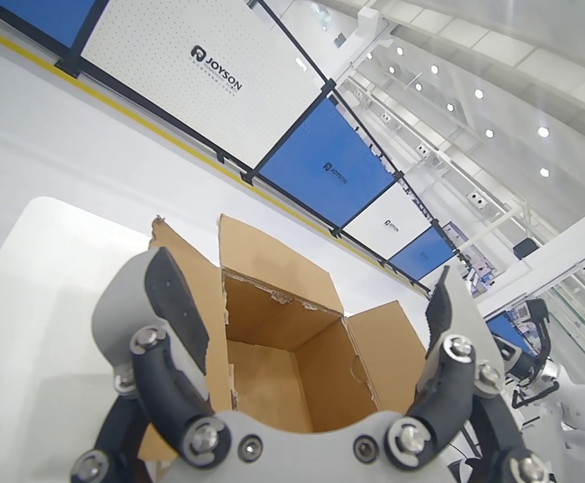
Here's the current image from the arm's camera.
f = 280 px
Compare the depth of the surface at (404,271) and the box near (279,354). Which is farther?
The surface at (404,271)

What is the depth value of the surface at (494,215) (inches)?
221.8 in

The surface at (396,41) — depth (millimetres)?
6325 mm

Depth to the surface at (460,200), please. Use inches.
234.0 in

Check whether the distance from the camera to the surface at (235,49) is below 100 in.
Yes

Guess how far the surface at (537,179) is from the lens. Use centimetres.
517.1 cm

